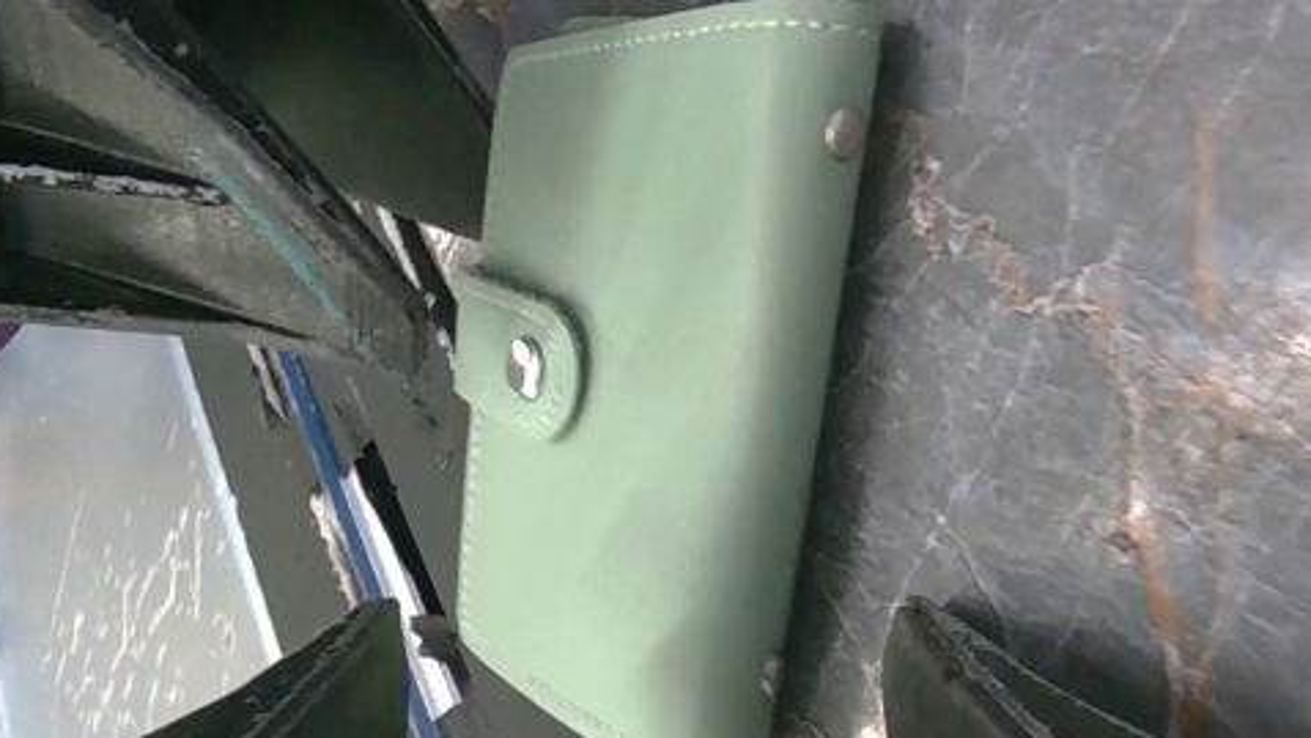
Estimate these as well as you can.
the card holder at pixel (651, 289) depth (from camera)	16.6cm
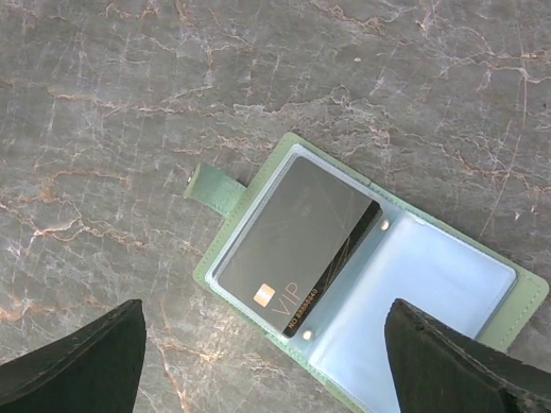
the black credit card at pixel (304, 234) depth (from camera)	24.8cm
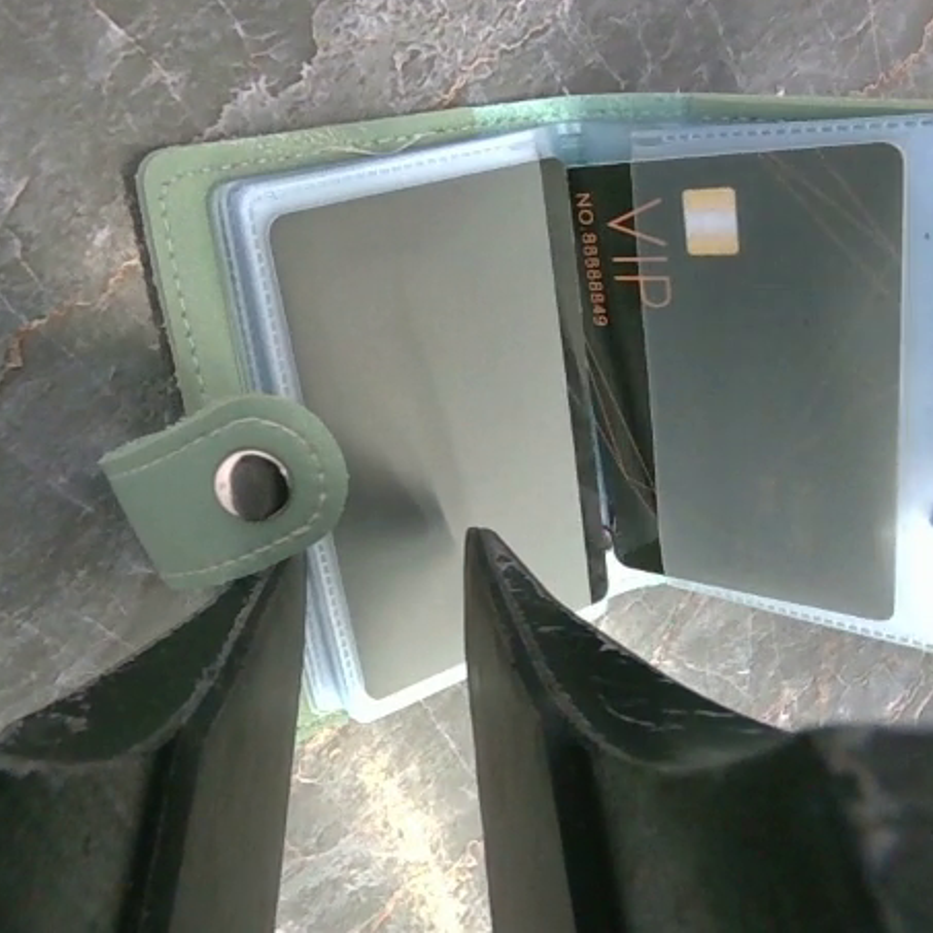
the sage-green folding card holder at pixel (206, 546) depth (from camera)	12.2cm
